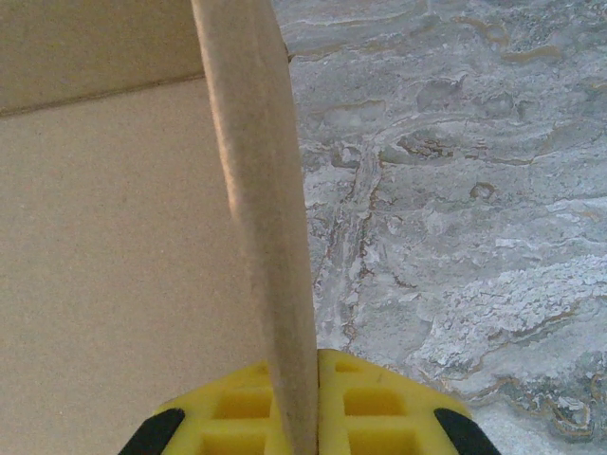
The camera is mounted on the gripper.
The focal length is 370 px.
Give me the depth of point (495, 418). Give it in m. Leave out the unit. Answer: 0.225
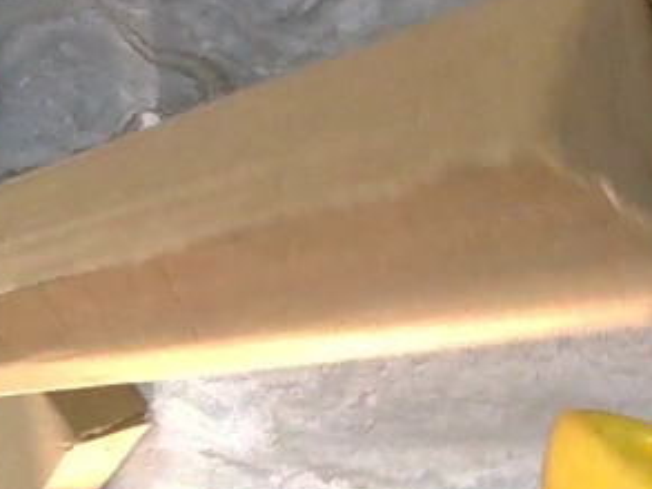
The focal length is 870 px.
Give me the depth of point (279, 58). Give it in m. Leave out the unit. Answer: 0.371
